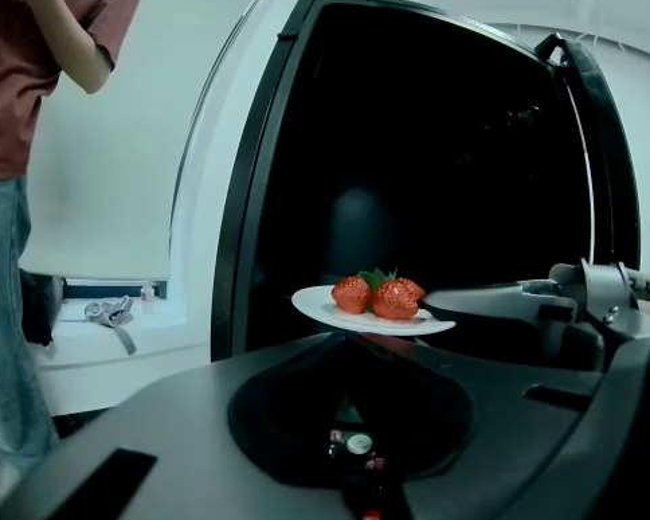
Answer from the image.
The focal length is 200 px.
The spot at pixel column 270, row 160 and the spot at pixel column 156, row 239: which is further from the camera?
The spot at pixel column 156, row 239.

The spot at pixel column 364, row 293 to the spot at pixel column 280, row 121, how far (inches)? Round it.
6 in.

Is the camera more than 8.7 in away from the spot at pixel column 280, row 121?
No.

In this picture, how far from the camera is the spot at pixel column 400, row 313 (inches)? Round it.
6 in.

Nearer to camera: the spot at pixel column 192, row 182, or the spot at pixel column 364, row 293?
The spot at pixel column 364, row 293.

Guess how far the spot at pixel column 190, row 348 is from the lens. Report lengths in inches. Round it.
25 in.

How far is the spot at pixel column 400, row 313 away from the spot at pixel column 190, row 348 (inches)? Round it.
31 in.

